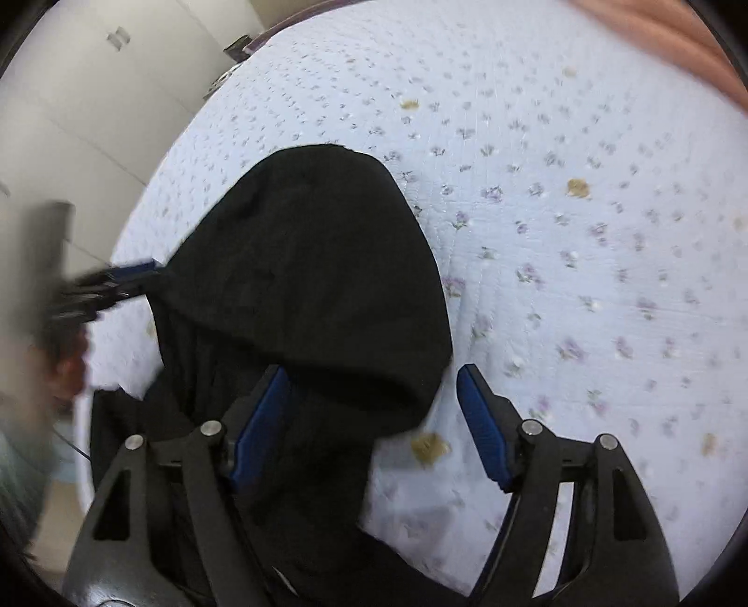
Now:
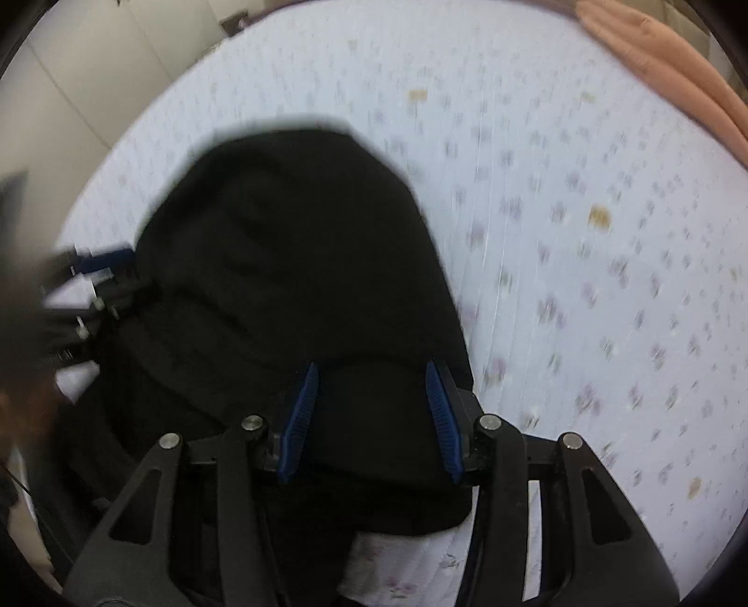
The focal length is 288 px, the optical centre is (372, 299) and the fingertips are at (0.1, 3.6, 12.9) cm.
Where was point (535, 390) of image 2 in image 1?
[518, 343]
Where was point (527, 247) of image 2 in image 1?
[507, 224]
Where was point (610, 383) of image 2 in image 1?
[595, 334]
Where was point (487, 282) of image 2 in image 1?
[471, 259]
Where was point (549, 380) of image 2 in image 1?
[531, 334]
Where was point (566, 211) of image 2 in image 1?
[544, 187]
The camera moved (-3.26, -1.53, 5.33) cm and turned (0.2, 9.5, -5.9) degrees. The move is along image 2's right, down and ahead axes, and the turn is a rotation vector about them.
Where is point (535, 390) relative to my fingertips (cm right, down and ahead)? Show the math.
Same point in image 1: (518, 343)
Lens distortion: too large to triangulate
Estimated depth ≈ 15.9 cm
Right of the camera ≈ 10.7 cm
Down from the camera ≈ 5.9 cm
From the fingertips = (right, down, depth) - fingertips = (10.7, 5.9, 15.9) - (0.1, 3.6, 12.9) = (10.6, 2.3, 3.0) cm
Would closing now pinch that exact spot? no
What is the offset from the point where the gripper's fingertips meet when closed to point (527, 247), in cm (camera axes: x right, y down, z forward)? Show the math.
Same point in image 1: (507, 224)
Lens distortion: noticeable, but triangulation still works here
Without the rotation = (507, 224) rotated by (-0.2, -9.5, 5.9) degrees = (459, 241)
Disparity in x = 459 - 527 = -68 px
Pixels from centre = 459 - 372 = 87 px
Depth = (focal length × move right - pixels from centre × move ahead) / disparity = (288 × (-3.26) - 87 × 5.33) / (-68) = (-938.88 - 463.71) / (-68) = -1402.59 / (-68) = 20.6 cm
Right of the camera ≈ 12.5 cm
Down from the camera ≈ -4.2 cm
From the fingertips = (right, down, depth) - fingertips = (12.5, -4.2, 20.6) - (0.1, 3.6, 12.9) = (12.4, -7.8, 7.7) cm
Would closing now pinch that exact spot? no
